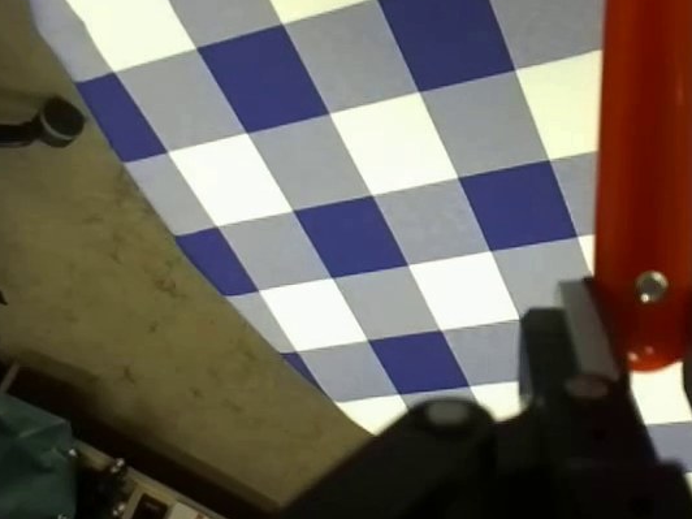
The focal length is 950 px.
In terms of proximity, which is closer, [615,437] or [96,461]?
[615,437]

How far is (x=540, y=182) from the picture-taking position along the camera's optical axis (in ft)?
1.296

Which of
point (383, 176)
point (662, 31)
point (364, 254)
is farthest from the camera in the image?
point (364, 254)

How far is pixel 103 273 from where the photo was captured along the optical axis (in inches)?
67.97

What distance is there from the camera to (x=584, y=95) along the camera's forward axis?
361 mm

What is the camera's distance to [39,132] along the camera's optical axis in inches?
57.56

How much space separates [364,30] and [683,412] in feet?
0.823

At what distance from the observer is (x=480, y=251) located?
43.1 cm

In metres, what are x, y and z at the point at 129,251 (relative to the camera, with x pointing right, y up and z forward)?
(-0.360, 0.014, 1.671)

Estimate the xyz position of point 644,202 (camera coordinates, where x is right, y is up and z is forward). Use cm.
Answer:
(5.0, 1.0, 15.6)

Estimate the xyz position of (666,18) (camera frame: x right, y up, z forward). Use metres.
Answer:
(0.054, 0.041, 0.155)

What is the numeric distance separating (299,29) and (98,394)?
1713mm

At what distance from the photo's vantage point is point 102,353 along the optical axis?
1.887 metres

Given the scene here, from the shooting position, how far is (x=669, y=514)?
3.73 inches

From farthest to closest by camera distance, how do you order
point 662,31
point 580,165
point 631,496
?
point 580,165 → point 662,31 → point 631,496

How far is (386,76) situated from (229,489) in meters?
1.808

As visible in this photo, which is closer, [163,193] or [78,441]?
[163,193]

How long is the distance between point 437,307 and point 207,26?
0.170 m

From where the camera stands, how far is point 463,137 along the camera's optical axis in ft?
1.282

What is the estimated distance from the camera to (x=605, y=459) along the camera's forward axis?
106mm

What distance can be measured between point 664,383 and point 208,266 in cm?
23.3

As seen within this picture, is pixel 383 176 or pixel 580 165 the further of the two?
pixel 383 176

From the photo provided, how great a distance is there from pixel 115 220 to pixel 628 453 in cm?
157.6
